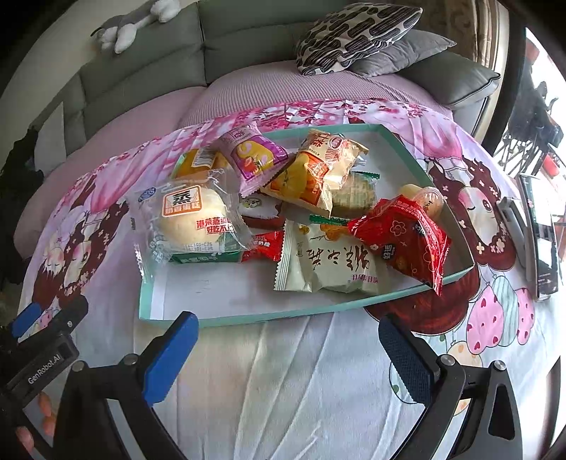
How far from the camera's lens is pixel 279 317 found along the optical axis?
0.490ft

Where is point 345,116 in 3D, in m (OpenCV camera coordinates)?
(0.104, -0.235, 0.322)

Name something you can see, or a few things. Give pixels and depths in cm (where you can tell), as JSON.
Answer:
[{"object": "shallow teal box", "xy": [247, 316], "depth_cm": 14.8}, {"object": "cream pack", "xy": [332, 262], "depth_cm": 16.3}, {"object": "pink pack", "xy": [253, 155], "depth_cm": 18.4}, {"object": "red pack", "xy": [406, 237], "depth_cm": 14.2}, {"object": "yellow-orange pack", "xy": [314, 170], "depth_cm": 16.4}, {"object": "phone", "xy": [539, 233]}]

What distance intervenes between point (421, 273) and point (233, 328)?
0.493ft

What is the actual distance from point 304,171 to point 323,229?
50 millimetres

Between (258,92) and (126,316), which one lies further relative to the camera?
(258,92)

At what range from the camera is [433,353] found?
6.5cm

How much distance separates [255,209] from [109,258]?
0.218 metres

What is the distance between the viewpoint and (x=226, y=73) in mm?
691

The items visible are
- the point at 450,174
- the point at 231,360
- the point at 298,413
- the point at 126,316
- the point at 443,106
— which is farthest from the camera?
the point at 443,106

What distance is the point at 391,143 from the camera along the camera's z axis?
0.795ft

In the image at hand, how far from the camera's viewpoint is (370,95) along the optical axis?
0.391 m

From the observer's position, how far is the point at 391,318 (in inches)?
3.67

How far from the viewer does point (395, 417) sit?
0.111 metres

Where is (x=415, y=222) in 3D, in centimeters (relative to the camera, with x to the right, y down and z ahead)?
(9.1, -1.9, 13.3)

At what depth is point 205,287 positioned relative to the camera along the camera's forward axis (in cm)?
18.5

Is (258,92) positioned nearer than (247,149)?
No

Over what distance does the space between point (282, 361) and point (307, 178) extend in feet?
0.461
